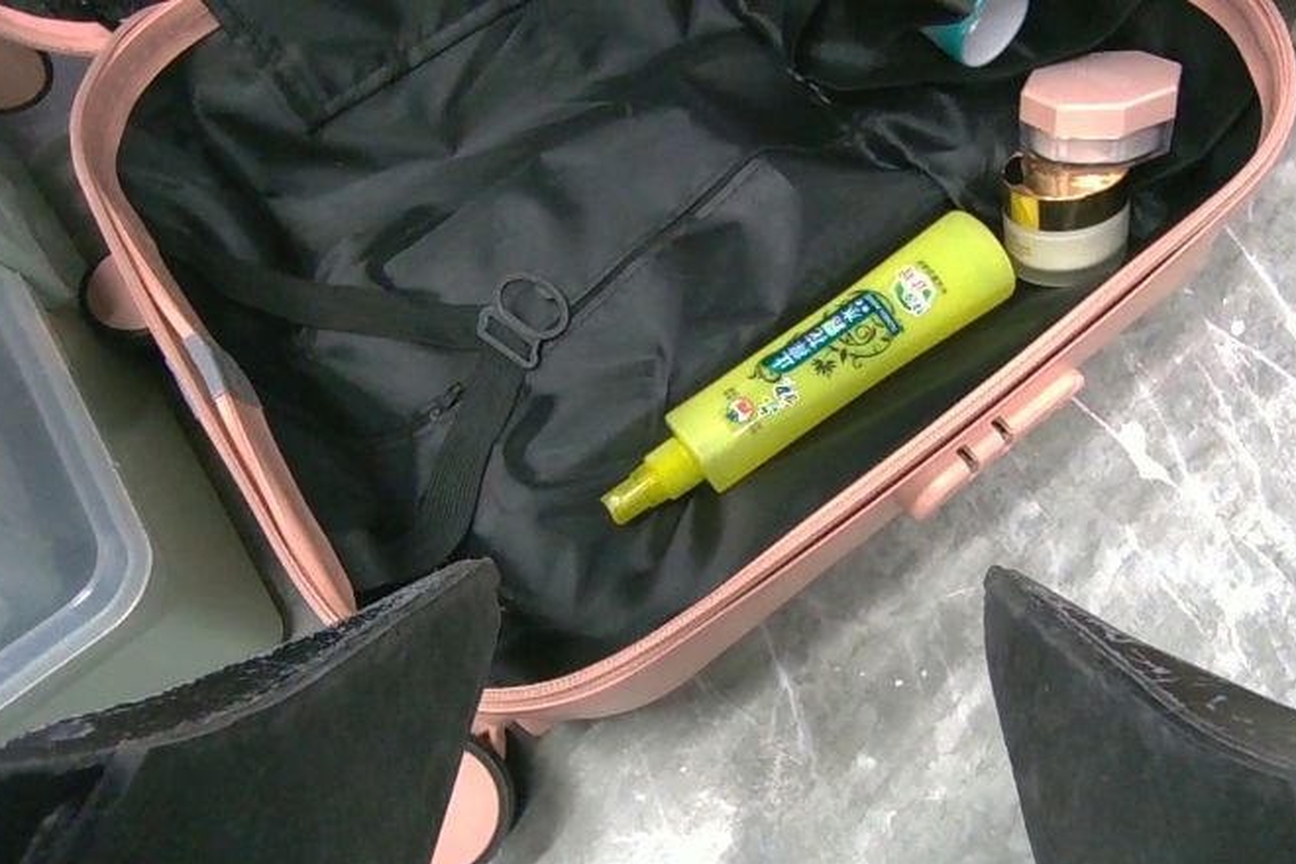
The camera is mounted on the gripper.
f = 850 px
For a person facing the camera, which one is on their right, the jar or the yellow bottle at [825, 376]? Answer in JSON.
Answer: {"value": "the yellow bottle"}
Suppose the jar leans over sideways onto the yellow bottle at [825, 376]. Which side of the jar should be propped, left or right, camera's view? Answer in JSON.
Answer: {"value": "left"}
